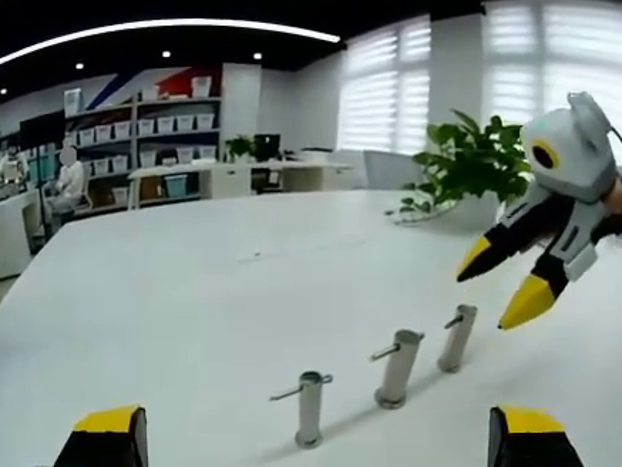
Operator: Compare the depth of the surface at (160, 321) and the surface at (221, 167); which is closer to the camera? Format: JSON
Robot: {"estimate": "surface at (160, 321)"}
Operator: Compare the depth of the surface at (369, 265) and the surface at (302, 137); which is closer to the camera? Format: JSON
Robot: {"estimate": "surface at (369, 265)"}
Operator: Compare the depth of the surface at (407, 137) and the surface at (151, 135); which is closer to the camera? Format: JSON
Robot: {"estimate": "surface at (407, 137)"}
